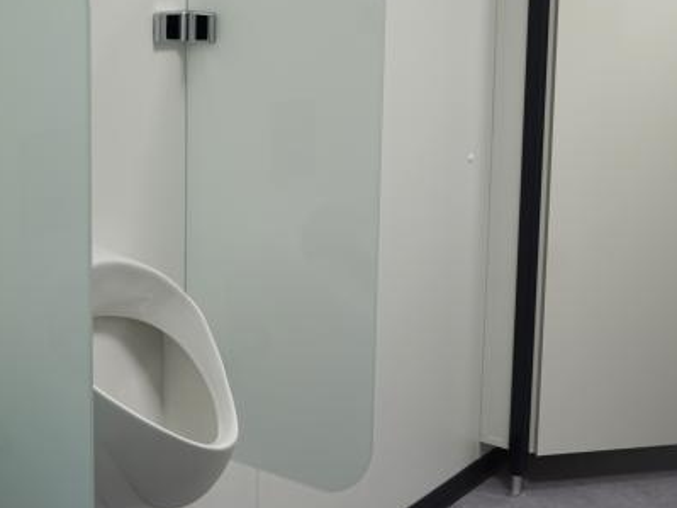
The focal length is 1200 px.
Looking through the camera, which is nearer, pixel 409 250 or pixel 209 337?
pixel 209 337

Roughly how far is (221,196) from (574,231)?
1.20 m

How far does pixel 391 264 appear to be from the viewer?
2.53 m

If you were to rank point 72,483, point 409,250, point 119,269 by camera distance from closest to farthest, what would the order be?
point 72,483
point 119,269
point 409,250

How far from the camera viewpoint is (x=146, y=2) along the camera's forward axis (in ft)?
5.92

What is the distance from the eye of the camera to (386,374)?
8.46 ft

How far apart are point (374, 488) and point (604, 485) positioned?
753mm

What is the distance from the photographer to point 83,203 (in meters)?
1.26

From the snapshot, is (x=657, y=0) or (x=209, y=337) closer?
(x=209, y=337)

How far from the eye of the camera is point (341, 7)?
172 cm

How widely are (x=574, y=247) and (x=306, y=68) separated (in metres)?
1.27

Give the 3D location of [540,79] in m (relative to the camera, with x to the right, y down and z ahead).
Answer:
(0.47, -0.40, 2.76)

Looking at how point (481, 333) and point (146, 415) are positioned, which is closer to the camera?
point (146, 415)

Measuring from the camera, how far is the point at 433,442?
2.80m

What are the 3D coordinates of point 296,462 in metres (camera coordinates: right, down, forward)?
(-0.07, 0.33, 1.93)

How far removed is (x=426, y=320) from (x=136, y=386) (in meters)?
0.99

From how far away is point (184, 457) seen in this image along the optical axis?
156 centimetres

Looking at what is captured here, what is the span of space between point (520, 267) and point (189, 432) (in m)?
1.22

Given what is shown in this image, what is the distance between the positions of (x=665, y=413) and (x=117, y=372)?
1.71 meters

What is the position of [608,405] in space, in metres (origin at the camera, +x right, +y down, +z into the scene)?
(0.67, 0.37, 2.98)

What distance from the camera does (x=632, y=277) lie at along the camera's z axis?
9.58 ft

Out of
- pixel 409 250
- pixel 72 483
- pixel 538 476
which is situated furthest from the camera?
pixel 538 476

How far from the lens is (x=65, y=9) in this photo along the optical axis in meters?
1.21
